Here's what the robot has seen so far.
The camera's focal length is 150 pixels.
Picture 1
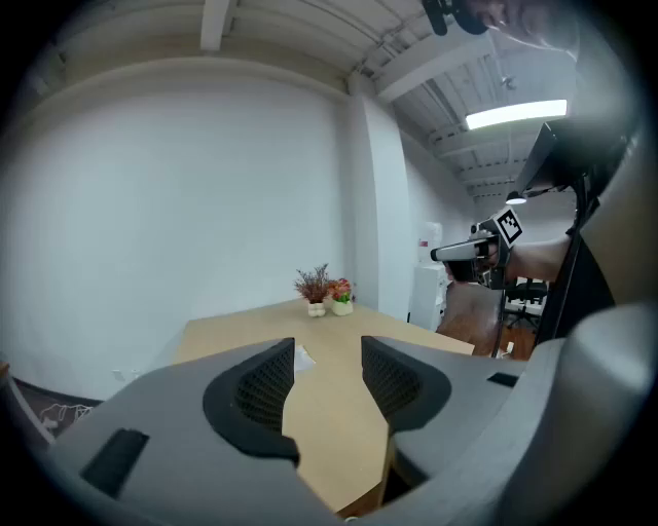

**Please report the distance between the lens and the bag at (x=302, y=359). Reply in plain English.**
It's 49.1 cm away.

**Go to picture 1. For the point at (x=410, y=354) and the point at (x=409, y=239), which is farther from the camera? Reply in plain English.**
The more distant is the point at (x=409, y=239).

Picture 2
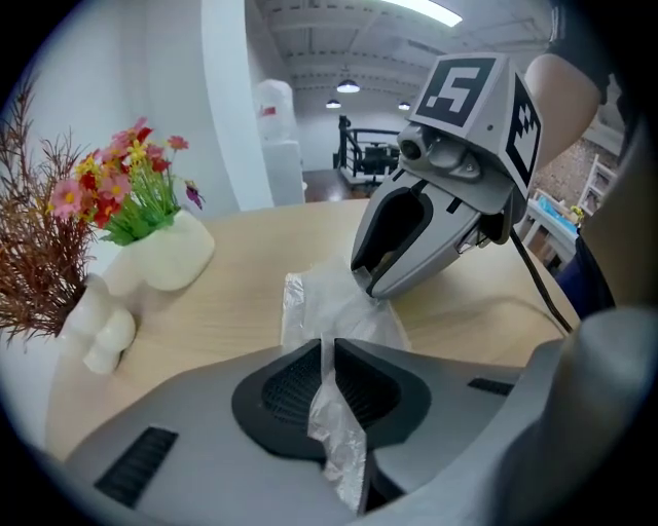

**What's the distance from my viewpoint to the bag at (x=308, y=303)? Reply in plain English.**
About 14.0 cm.

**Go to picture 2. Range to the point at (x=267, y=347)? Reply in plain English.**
Estimated at 11.2 cm.

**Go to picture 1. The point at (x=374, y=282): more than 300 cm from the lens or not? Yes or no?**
no

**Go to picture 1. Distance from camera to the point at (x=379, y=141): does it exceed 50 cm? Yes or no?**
yes

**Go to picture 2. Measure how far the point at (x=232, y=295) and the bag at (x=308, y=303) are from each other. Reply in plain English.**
I'd say 8.3 cm.

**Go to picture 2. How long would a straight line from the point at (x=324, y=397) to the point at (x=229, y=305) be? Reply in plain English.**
About 12.2 cm.

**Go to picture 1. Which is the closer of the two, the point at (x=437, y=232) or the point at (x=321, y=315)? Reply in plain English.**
I'd say the point at (x=321, y=315).

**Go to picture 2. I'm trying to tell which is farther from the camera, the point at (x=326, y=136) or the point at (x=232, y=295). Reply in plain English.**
the point at (x=326, y=136)

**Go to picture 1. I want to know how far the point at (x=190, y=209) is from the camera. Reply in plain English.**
About 73.4 cm from the camera.

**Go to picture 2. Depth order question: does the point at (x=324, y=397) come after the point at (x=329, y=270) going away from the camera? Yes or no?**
no

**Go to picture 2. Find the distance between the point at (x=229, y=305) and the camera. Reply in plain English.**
Around 14.1 cm.

